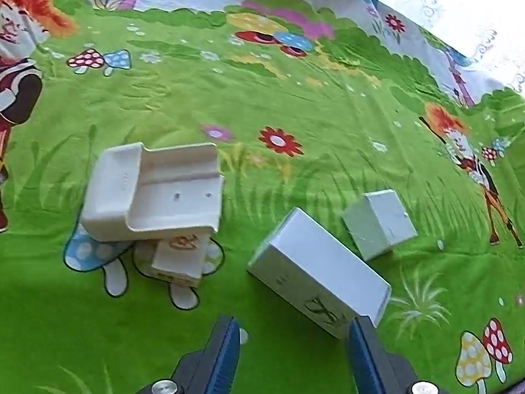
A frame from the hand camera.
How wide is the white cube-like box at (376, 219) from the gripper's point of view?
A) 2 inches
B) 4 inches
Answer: A) 2 inches
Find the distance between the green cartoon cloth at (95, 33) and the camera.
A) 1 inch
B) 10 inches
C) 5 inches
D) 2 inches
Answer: B) 10 inches
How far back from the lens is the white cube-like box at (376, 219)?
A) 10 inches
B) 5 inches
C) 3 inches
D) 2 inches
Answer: A) 10 inches
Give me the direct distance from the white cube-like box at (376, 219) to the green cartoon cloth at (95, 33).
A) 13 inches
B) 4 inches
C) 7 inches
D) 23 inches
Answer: A) 13 inches
